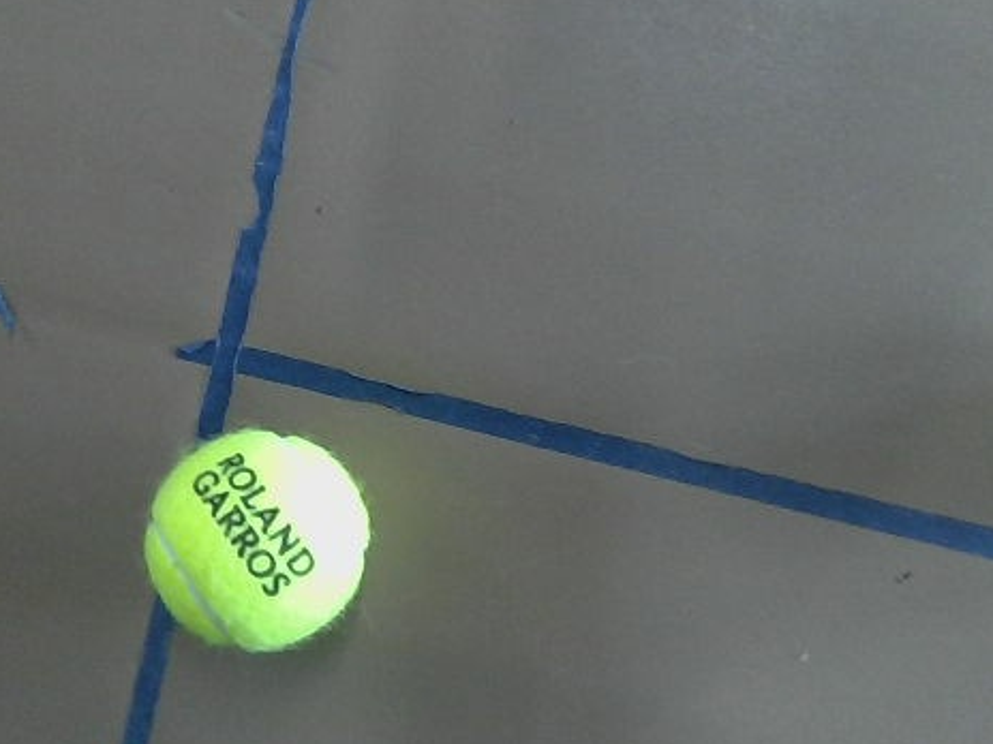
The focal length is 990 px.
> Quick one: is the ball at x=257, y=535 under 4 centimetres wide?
no
